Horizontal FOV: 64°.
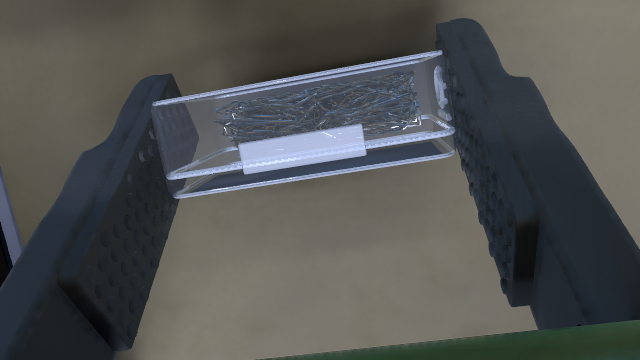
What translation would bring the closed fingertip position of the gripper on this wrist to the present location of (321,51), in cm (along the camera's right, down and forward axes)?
(0.4, -1.2, 2.1)

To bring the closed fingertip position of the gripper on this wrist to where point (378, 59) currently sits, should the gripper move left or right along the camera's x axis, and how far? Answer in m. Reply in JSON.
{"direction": "right", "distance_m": 0.022}

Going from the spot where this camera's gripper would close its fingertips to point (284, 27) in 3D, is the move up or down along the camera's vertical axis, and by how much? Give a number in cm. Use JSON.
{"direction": "up", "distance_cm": 1.9}

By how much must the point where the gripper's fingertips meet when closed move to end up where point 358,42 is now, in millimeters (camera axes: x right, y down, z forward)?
(15, -14, 19)

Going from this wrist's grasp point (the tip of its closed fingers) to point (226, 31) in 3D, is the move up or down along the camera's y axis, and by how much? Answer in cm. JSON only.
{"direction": "up", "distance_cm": 1.9}

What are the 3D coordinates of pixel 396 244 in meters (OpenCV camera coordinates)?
(0.026, 0.022, 0.173)

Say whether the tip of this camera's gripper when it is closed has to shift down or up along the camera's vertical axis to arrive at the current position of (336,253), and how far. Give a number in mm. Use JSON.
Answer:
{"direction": "down", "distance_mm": 55}

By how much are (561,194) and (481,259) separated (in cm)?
10.2

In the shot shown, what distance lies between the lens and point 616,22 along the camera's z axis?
0.504 feet

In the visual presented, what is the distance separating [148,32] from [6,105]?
0.059m

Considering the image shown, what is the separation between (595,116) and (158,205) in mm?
133

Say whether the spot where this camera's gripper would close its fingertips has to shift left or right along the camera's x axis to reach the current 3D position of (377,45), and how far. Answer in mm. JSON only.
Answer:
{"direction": "right", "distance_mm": 21}

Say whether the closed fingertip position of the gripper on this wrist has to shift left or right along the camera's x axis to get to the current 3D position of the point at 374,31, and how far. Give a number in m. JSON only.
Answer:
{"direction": "right", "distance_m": 0.020}

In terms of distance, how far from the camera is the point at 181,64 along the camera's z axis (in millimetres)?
170

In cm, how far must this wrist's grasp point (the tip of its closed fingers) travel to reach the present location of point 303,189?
4.5

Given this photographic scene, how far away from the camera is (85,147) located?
0.585 feet

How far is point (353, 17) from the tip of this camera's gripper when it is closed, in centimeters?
3.1

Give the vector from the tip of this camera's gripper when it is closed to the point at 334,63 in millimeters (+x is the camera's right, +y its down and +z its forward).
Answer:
(8, -8, 21)

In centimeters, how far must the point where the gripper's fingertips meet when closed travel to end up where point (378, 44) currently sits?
3.2

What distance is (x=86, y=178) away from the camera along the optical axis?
10.3 centimetres
